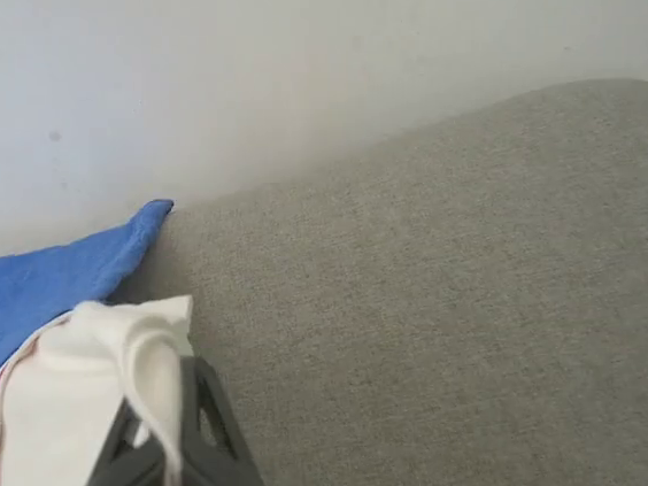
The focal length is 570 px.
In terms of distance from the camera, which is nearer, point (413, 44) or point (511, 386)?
point (511, 386)

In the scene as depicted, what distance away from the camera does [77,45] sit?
426mm

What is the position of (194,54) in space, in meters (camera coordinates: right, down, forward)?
(-0.102, -0.149, 0.454)

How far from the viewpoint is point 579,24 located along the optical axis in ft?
1.690

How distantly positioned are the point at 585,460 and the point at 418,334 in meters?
0.091

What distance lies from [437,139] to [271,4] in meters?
0.158

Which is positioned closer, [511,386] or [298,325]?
[511,386]

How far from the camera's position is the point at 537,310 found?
31.8 cm

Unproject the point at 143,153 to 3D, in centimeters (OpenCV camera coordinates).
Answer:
(-16.0, -8.2, 49.9)

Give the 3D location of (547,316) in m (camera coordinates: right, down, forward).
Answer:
(0.108, 0.038, 0.315)

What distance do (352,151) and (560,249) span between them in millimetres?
238

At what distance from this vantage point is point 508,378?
290 mm

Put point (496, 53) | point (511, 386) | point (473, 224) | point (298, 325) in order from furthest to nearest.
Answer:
point (496, 53), point (473, 224), point (298, 325), point (511, 386)

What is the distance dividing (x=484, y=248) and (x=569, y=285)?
1.92 inches

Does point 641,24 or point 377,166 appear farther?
point 641,24

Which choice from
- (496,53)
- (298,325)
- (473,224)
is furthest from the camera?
(496,53)

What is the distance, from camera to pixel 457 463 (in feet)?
0.849

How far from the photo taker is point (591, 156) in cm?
41.4

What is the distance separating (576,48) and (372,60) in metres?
0.164

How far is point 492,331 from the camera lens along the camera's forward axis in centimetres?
31.0

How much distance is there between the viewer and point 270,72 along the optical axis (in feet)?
1.575

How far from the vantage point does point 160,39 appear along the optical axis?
1.444 ft

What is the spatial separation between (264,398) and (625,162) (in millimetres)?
268
